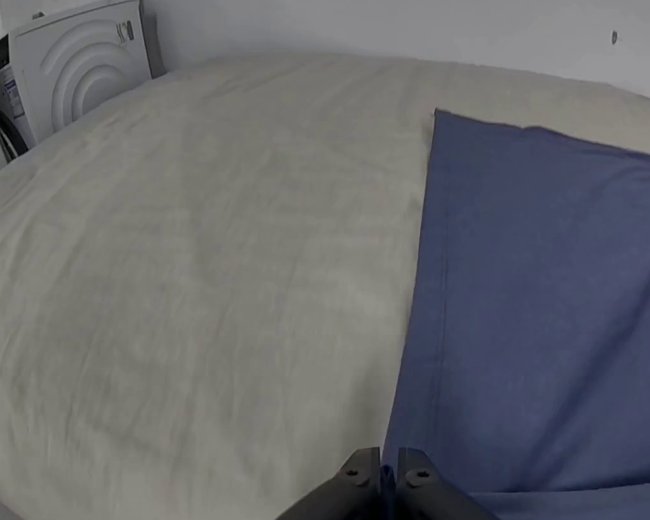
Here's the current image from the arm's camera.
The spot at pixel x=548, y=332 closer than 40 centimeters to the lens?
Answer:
Yes
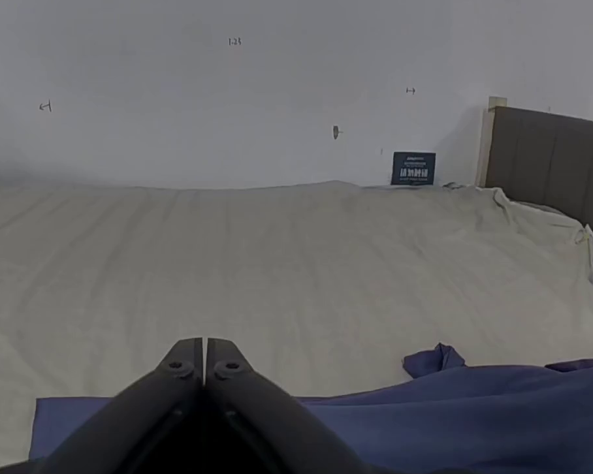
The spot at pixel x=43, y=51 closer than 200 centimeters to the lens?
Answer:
Yes
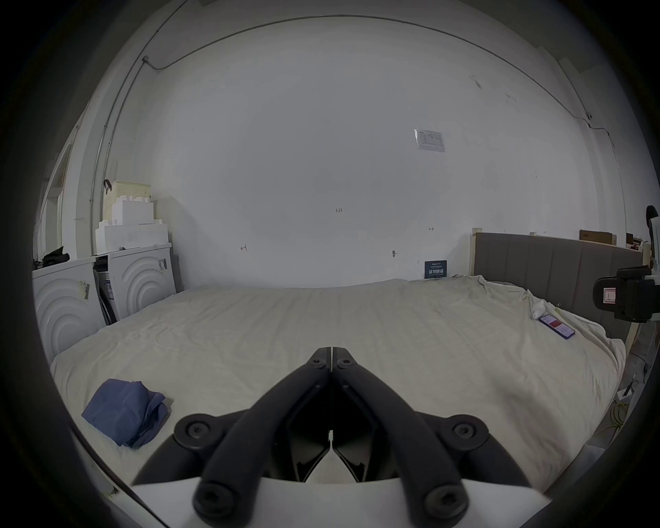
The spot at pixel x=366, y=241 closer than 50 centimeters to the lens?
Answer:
No
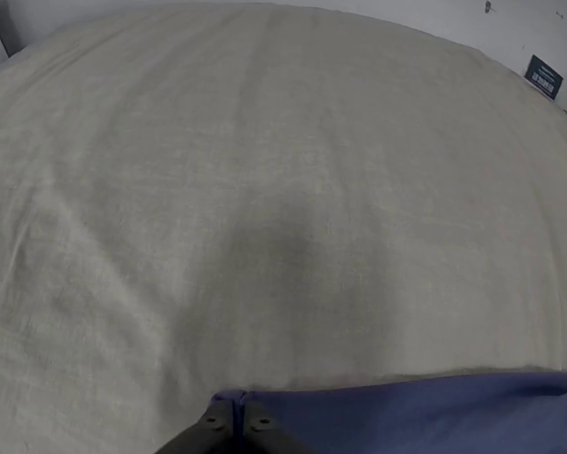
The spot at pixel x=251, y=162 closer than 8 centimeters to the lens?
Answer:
No
